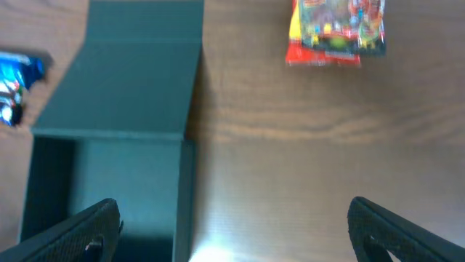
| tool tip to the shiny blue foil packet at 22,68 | 0.424 m. |
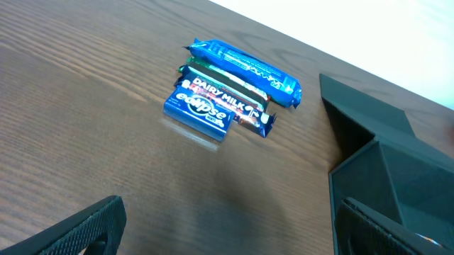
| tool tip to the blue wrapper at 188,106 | 0.186 m. |
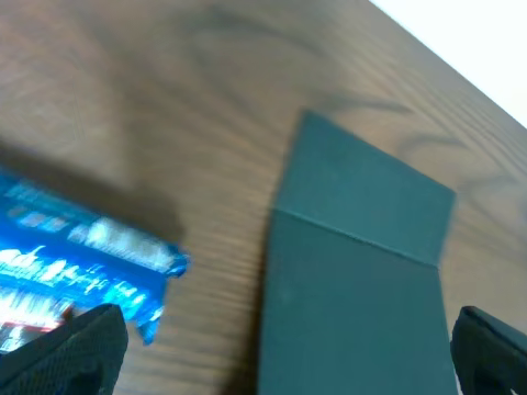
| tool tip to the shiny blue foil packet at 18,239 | 0.126 m. |
